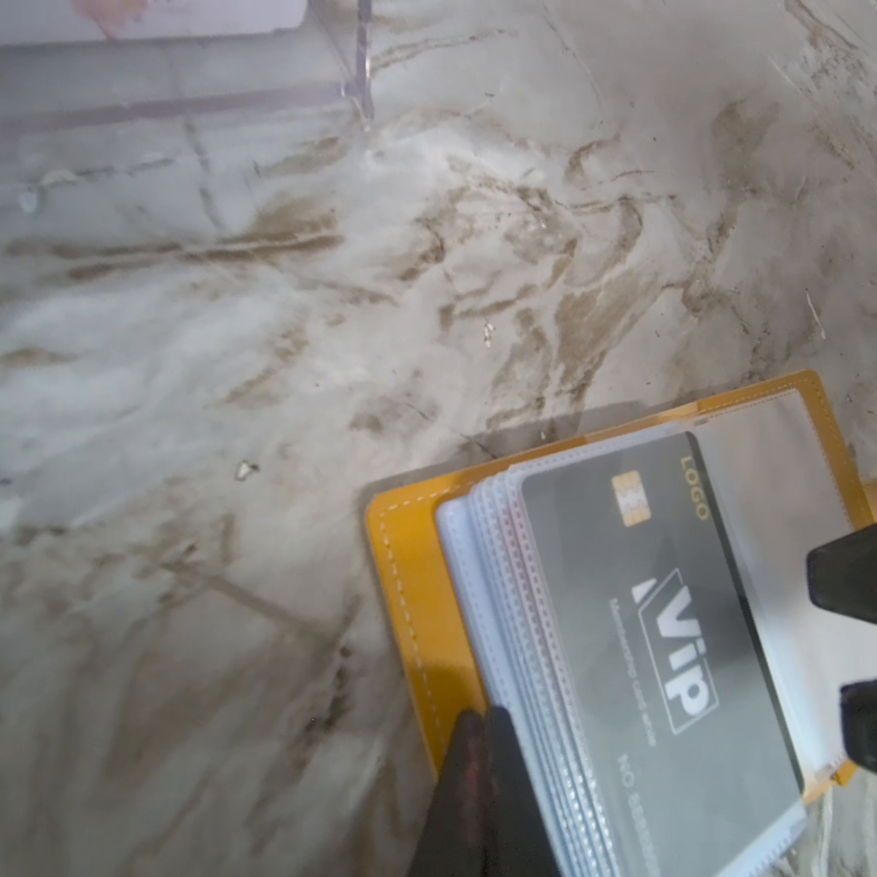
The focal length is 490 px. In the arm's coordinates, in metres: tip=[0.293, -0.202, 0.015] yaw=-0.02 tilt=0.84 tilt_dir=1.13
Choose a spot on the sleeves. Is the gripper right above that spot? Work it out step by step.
Sleeves: at (495, 607)
Going straight down, the gripper lands at: (461, 739)
Gap right in the image ≈ 0.003 m
Gap up in the image ≈ 0.024 m
Image right, in the arm's axes = (cos(yaw), sin(yaw)) = (cos(-0.02), sin(-0.02)) = (1.000, -0.020)
Image up, in the arm's axes = (-sin(yaw), cos(yaw)) = (0.020, 1.000)
Move = gap right × image right + gap up × image up = 0.003 × (1.000, -0.020) + 0.024 × (0.020, 1.000) = (0.003, 0.024) m
Target = tip + move = (0.293, -0.202) + (0.003, 0.024) = (0.296, -0.178) m
Length of the move = √(0.003² + 0.024²) = 0.024 m
Lined up (within 0.02 m)? 0.024 ≥ 0.02, so no
